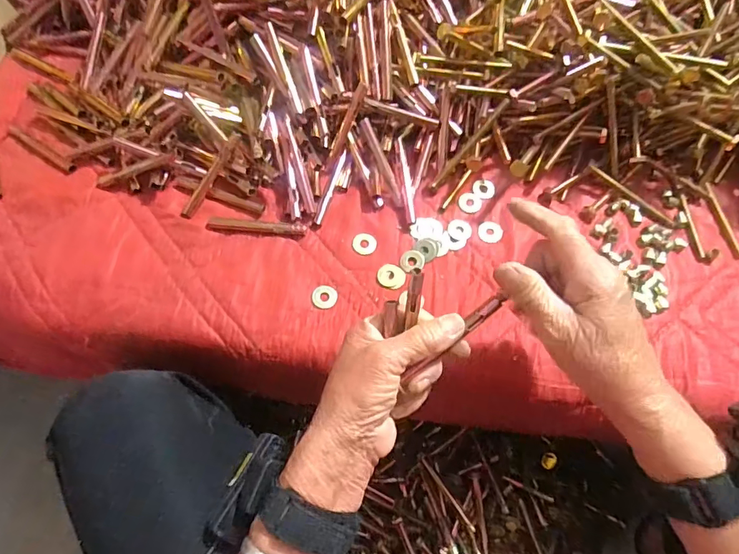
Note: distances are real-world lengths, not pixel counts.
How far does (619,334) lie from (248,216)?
321mm

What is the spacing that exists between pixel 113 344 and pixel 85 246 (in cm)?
9.7

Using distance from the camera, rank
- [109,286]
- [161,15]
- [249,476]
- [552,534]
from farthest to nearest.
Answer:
[552,534] > [161,15] > [109,286] > [249,476]

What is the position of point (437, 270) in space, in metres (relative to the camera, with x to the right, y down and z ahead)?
(0.062, -0.006, 0.427)

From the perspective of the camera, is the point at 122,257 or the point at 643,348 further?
the point at 122,257

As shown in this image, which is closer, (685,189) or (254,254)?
(254,254)

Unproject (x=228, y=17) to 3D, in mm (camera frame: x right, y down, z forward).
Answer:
(-134, -245, 446)

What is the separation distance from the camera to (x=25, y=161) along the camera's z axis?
1.501ft

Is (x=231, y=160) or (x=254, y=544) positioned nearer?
(x=254, y=544)

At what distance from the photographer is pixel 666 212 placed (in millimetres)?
459

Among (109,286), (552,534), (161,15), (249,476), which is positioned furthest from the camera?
(552,534)

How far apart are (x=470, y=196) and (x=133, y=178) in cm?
32.2

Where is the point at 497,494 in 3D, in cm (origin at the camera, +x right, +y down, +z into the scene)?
(15.5, 26.4, 57.2)

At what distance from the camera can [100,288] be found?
1.318ft

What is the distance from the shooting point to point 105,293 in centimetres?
40.0

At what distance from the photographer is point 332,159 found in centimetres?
46.0

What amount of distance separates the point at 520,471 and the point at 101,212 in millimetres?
574

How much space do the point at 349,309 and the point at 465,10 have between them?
1.118 ft

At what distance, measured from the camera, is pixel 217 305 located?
0.40 m

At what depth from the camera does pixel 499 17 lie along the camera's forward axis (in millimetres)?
447

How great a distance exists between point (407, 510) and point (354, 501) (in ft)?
1.02

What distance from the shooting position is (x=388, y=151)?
17.77 inches

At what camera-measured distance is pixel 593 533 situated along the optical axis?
0.69 m
